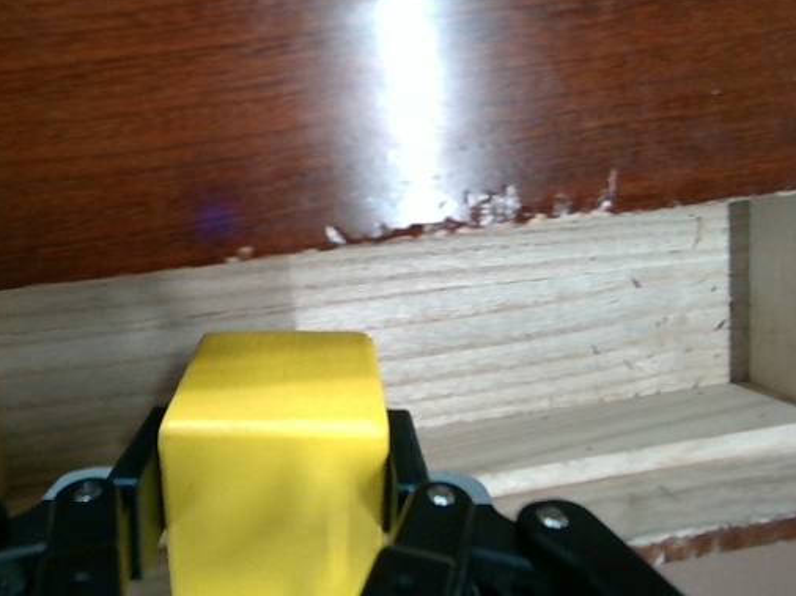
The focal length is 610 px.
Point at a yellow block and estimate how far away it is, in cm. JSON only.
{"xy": [274, 430], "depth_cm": 13.2}
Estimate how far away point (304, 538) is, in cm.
13.6
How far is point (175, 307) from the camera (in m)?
0.218
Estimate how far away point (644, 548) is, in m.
0.180
